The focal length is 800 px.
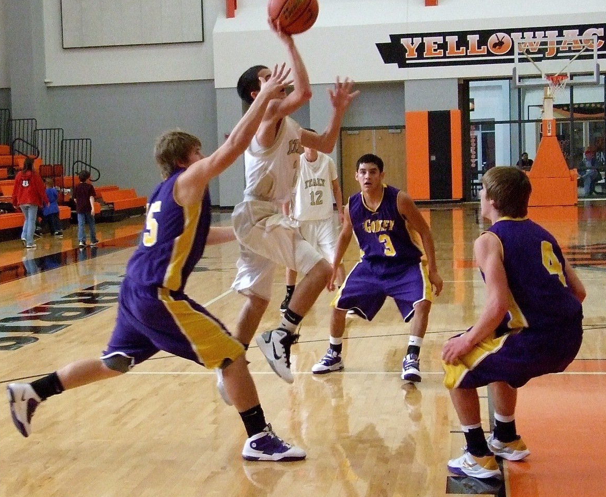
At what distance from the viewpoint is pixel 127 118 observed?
2229 cm

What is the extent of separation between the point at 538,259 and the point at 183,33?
783 inches

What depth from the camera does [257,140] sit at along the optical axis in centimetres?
415

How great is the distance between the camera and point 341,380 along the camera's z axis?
192 inches

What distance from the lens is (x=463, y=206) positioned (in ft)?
67.6

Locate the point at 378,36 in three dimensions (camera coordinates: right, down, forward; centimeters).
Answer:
(194, -544, 2056)

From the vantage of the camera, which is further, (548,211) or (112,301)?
(548,211)

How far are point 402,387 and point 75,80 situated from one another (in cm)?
1970

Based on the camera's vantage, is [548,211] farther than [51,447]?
Yes

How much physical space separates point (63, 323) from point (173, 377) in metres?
2.25

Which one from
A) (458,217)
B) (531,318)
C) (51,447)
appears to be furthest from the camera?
(458,217)

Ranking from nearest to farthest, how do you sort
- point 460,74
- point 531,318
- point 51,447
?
point 531,318
point 51,447
point 460,74

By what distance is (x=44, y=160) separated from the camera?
71.6 ft

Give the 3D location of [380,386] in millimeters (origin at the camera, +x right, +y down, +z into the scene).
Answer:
(455, 808, 4692)

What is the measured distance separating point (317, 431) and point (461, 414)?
91cm

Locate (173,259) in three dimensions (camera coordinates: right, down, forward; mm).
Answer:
(-536, 46, 3326)

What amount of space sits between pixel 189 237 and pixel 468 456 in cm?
144

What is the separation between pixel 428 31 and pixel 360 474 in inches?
726

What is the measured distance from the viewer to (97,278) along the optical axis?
379 inches

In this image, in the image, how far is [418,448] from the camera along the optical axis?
3.59 m

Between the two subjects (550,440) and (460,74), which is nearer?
(550,440)

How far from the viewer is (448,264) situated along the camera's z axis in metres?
9.95

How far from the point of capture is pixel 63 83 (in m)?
22.3
